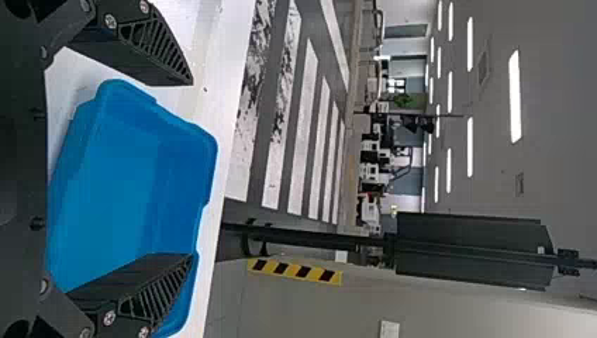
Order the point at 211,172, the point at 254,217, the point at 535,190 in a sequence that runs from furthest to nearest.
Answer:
the point at 535,190 > the point at 254,217 > the point at 211,172

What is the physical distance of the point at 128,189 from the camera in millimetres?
455

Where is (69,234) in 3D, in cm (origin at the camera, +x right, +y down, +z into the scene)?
(-28.5, 8.2, 37.0)

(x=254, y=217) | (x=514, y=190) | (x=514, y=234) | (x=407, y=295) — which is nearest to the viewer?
(x=514, y=234)

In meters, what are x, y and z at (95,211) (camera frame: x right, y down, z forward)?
(-0.277, 0.059, 0.403)

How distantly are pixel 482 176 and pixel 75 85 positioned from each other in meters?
6.350

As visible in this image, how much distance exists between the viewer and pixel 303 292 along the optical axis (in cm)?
233.7

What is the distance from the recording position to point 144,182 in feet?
1.590

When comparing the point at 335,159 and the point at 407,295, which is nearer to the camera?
the point at 407,295

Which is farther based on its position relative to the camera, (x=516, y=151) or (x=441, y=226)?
(x=516, y=151)

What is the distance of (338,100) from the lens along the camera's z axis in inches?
238.13

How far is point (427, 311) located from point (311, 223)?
252.3 cm

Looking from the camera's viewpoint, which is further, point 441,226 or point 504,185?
point 504,185

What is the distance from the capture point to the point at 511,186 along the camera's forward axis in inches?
163.56

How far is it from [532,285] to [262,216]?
1.994m

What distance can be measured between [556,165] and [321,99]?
2.976m

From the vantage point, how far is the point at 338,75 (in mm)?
5914

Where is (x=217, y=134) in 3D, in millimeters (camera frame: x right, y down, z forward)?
(-193, -75, 690)

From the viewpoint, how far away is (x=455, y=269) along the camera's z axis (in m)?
1.553

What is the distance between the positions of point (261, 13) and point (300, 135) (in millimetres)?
1551

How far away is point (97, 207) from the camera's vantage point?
16.04 inches

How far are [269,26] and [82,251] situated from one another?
8.851 ft

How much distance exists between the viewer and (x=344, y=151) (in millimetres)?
6994
